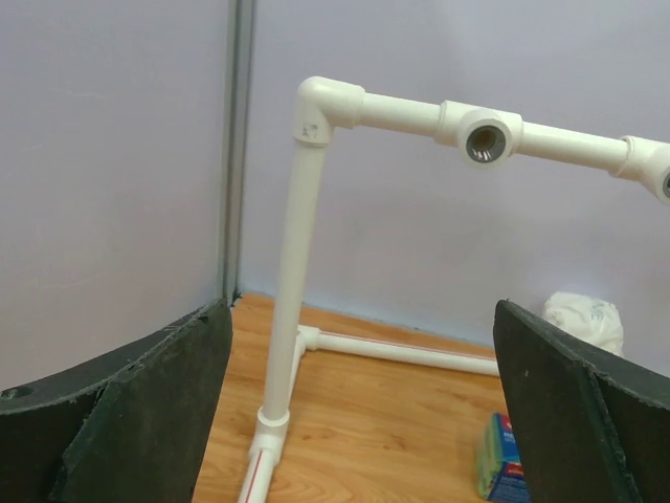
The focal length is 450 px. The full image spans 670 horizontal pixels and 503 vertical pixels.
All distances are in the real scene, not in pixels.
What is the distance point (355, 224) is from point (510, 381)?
611 millimetres

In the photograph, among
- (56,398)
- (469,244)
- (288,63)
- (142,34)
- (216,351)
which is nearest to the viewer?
(56,398)

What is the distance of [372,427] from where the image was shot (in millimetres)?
556

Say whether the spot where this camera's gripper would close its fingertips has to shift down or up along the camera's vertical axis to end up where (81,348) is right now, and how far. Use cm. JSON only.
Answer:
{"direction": "down", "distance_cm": 7.8}

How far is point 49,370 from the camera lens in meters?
0.424

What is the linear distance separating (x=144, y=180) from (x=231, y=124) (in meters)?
0.212

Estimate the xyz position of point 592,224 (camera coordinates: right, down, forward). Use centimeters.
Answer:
(39.0, -4.0, 65.9)

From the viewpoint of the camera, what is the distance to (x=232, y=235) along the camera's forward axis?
766mm

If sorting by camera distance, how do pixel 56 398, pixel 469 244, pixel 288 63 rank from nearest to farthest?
1. pixel 56 398
2. pixel 288 63
3. pixel 469 244

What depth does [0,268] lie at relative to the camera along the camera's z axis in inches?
13.87

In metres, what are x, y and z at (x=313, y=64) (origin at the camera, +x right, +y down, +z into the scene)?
(-0.030, -0.266, 0.649)

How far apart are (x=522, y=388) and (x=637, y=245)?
0.682m

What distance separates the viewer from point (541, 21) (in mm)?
572

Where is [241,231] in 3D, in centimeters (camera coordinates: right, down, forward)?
(-15.6, -3.4, 77.5)

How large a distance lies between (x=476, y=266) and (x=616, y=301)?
23.2 centimetres

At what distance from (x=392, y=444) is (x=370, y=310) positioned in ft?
0.908

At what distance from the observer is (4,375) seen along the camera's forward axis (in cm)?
37.6

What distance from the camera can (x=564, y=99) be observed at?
60.2cm

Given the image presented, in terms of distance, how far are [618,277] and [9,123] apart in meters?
0.773

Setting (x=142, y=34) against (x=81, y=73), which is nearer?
(x=81, y=73)

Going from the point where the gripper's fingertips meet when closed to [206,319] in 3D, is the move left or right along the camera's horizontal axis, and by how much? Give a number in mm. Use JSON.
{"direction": "left", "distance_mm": 44}

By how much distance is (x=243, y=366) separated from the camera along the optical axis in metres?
0.625

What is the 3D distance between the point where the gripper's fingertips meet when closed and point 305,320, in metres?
0.604

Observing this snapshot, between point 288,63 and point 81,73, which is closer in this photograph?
point 81,73

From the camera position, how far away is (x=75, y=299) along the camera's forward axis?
0.442 meters

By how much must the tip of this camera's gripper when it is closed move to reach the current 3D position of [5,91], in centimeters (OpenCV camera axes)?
(-23.6, -12.9, 17.7)
